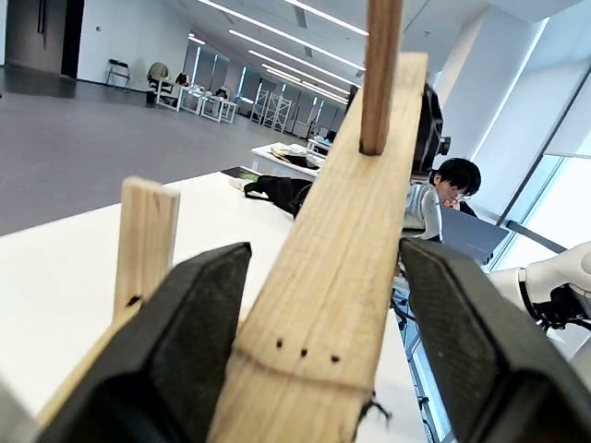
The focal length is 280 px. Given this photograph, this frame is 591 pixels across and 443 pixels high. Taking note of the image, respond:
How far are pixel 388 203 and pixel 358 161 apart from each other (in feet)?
0.07

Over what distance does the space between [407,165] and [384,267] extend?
0.161 feet

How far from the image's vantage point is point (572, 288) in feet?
1.04

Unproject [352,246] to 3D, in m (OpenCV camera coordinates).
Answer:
(0.016, 0.004, 0.098)

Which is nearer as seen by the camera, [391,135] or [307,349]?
[307,349]

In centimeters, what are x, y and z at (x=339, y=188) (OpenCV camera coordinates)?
(1.4, -2.0, 11.4)

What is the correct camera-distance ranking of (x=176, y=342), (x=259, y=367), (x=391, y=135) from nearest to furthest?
(x=176, y=342), (x=259, y=367), (x=391, y=135)

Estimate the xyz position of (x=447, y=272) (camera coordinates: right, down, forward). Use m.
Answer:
(0.034, 0.009, 0.068)

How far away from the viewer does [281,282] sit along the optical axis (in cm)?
9.2

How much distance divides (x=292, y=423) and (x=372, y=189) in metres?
0.09

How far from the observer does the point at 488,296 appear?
0.199 feet

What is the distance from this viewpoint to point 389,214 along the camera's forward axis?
0.10m

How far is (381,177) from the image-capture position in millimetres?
117

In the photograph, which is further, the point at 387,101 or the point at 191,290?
the point at 387,101

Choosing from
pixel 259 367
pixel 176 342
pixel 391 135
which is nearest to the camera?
pixel 176 342

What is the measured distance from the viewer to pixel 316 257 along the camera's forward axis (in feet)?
0.32

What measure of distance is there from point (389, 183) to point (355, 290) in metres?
0.05

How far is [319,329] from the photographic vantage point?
0.268 ft

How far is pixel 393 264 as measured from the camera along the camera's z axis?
0.304ft

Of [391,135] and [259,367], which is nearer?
[259,367]

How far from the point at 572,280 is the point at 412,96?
32.3cm

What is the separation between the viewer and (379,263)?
0.09 meters

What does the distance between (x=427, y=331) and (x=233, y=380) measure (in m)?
0.06
